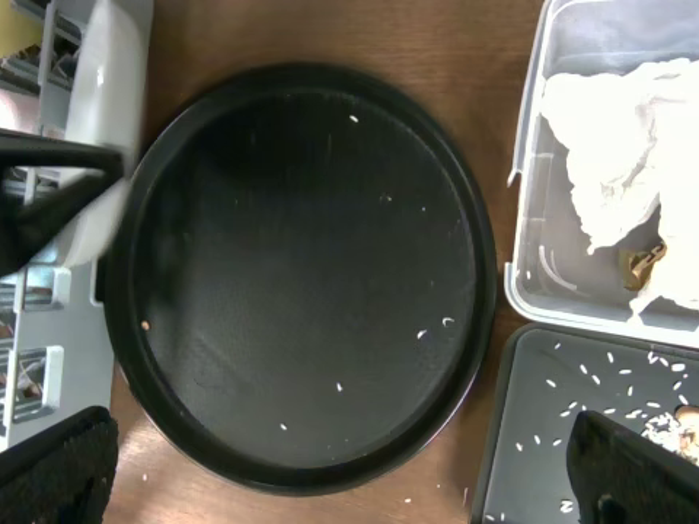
measured depth of the spot at 155,392 (mm):
452
greater camera distance (the spot at 542,82, the spot at 669,417):
spot at 669,417
deeper of the spot at 85,198 and the spot at 452,249:
spot at 452,249
distance from the spot at 669,417 to the spot at 85,198 (mm):
392
